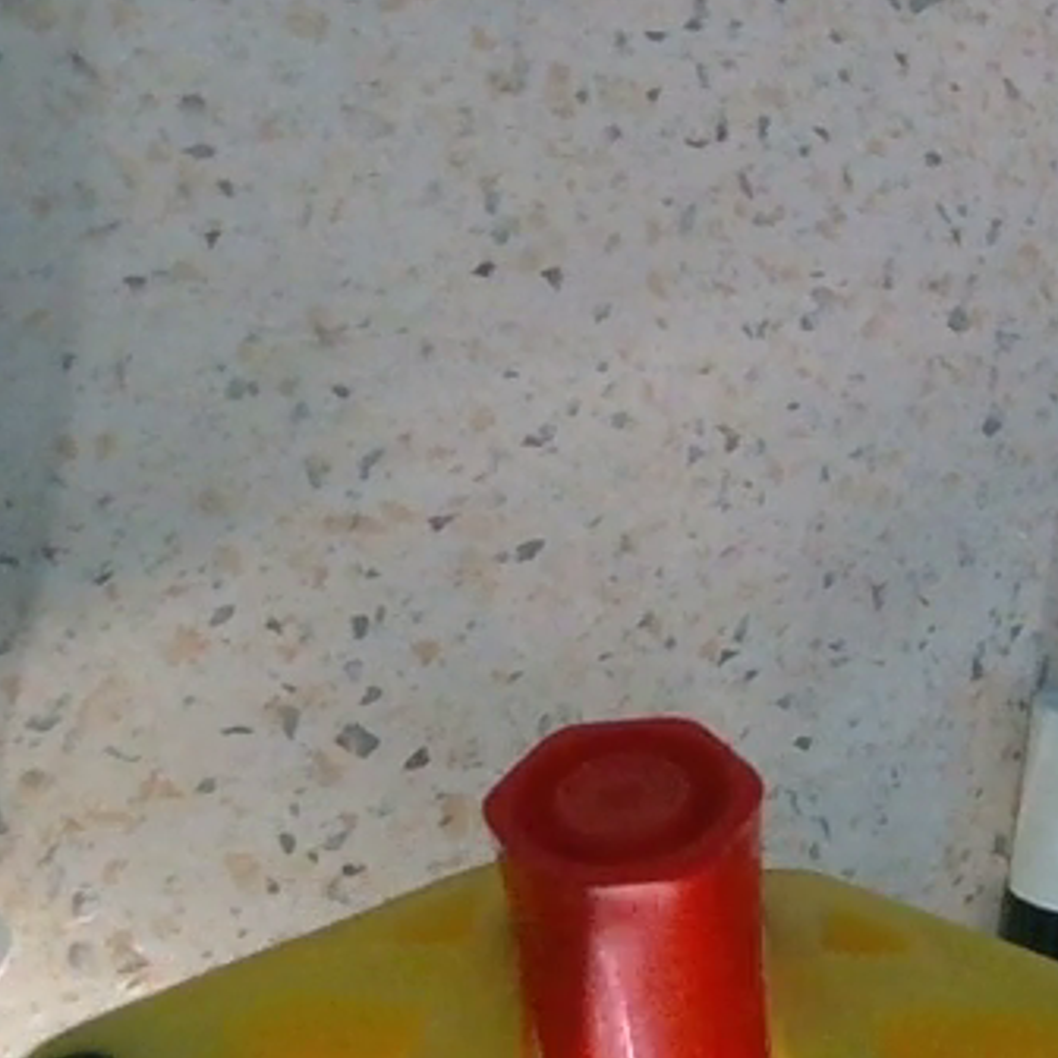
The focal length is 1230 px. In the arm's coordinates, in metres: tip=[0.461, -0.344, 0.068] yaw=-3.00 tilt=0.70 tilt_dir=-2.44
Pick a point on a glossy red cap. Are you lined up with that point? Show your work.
Glossy red cap: pixel (628, 939)
Where the gripper would land if lowered straight down: (384, 750)
Offset right in the picture ≈ -0.012 m, after correcting for the viewing angle (in raw pixels, the point is right of the landing spot)
Offset up in the picture ≈ 0.009 m, after correcting for the viewing angle (in raw pixels, the point is below the landing spot)
Picture right, in the arm's axes = (cos(yaw), sin(yaw)) = (cos(-3.00), sin(-3.00)) = (-0.990, -0.141)
Picture up, in the arm's axes = (-sin(yaw), cos(yaw)) = (0.141, -0.990)
Move = offset right × picture right + offset up × picture up = -0.012 × (-0.990, -0.141) + 0.009 × (0.141, -0.990) = (0.013, -0.007) m
Goal = tip + move = (0.461, -0.344) + (0.013, -0.007) = (0.474, -0.351) m
Distance to move = √(0.013² + (-0.007)²) = 0.015 m
Lined up (within 0.02 m)? 0.015 < 0.02, so yes
